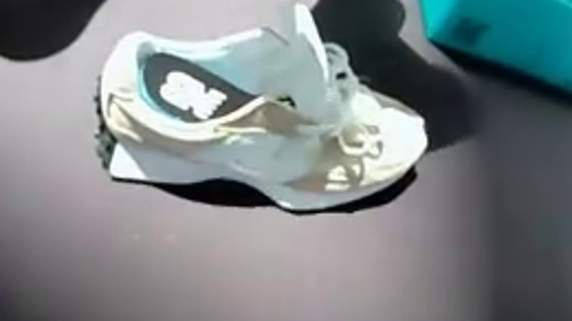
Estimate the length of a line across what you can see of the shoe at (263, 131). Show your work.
Actual size: about 14.5 cm
Edge pixels: (247, 31), (275, 202)
Apparent size = sqrt((275 - 247)^2 + (202 - 31)^2) = 173 px
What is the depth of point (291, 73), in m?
0.343
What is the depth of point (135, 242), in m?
0.370
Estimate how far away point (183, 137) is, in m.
0.329
